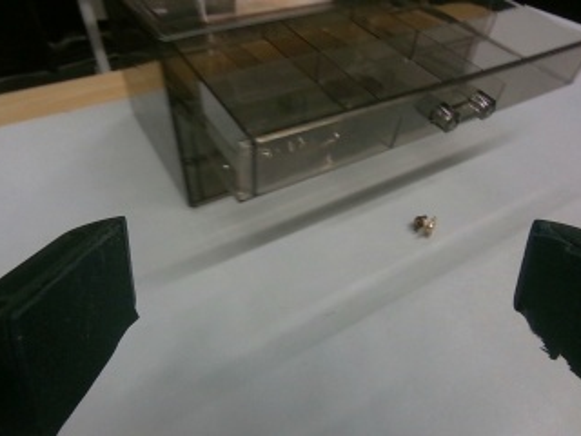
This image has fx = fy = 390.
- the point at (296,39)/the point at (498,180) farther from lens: The point at (498,180).
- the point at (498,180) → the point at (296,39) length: 17 cm.
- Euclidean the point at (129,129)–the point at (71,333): 27 cm.
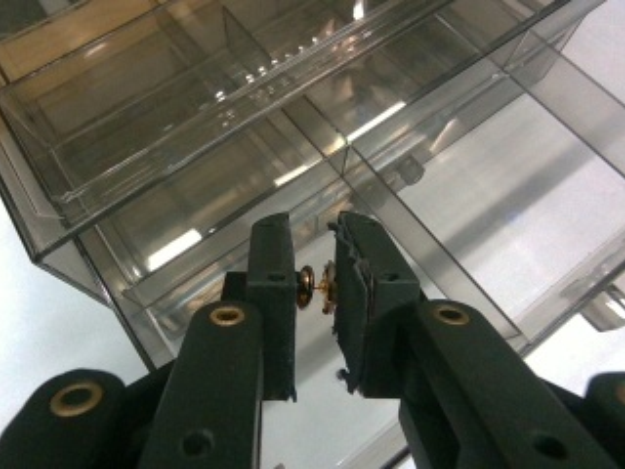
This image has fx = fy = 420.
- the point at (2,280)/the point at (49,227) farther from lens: The point at (2,280).
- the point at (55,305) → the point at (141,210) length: 6 cm.
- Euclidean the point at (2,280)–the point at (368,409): 18 cm.
